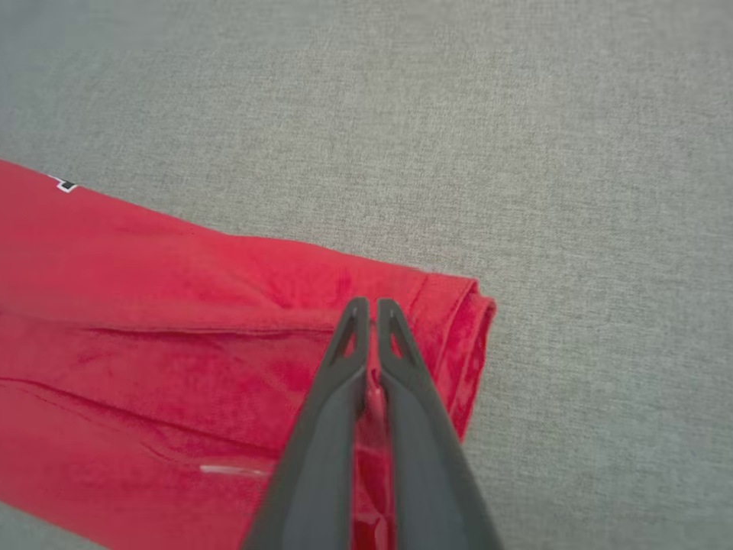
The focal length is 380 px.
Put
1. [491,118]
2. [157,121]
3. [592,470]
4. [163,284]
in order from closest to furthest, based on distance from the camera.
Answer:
[592,470] < [163,284] < [491,118] < [157,121]

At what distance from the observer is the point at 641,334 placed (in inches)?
5.88

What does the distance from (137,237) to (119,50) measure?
16.9cm

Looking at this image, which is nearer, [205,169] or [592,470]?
[592,470]

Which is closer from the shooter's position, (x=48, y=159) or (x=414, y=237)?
(x=414, y=237)

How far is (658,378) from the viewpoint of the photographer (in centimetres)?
14.5

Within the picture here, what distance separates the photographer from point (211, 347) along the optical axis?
166mm

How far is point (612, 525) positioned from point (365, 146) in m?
0.191

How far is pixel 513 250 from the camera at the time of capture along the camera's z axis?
0.543 ft

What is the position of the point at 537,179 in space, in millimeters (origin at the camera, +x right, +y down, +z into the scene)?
(79, -44, 174)

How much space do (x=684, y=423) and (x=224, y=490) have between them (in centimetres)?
18.0

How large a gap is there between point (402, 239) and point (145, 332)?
128mm

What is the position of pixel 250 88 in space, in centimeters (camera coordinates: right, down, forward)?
(-6.8, -11.0, 21.7)

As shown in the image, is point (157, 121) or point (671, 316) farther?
point (157, 121)

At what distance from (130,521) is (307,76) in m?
0.236

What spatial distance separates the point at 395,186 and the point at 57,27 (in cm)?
31.8

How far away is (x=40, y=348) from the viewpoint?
0.182 m

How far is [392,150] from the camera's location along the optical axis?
0.618 feet

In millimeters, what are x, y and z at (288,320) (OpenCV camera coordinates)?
(-31, 18, 149)

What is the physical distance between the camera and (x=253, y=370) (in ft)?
0.523

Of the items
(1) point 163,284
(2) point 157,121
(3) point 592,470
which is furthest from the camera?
(2) point 157,121

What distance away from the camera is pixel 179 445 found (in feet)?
0.520

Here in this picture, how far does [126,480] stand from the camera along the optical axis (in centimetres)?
15.7
